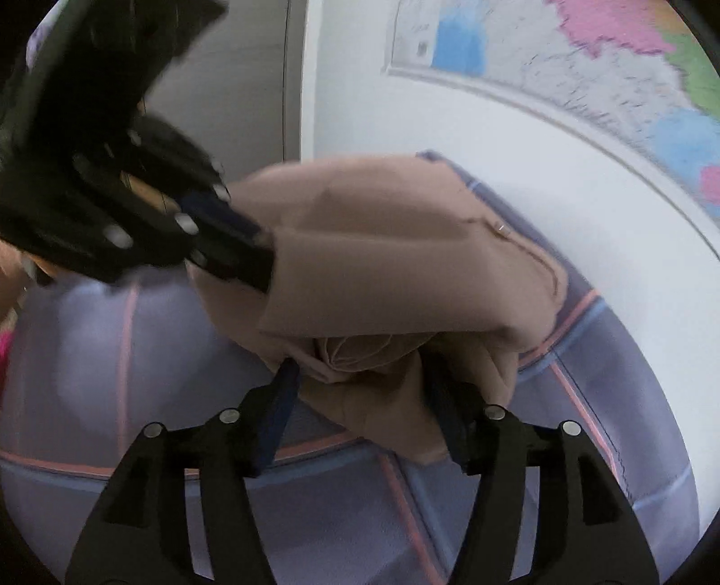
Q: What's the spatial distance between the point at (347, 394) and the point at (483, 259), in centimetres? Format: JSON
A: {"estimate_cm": 8.0}
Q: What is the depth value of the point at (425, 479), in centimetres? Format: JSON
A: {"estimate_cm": 10.7}
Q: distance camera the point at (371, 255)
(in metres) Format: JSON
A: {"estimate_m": 0.086}
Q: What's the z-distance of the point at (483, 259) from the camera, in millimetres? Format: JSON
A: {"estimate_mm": 84}
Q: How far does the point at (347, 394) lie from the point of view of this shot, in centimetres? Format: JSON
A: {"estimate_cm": 11.9}
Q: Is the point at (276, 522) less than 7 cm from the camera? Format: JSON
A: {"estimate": false}
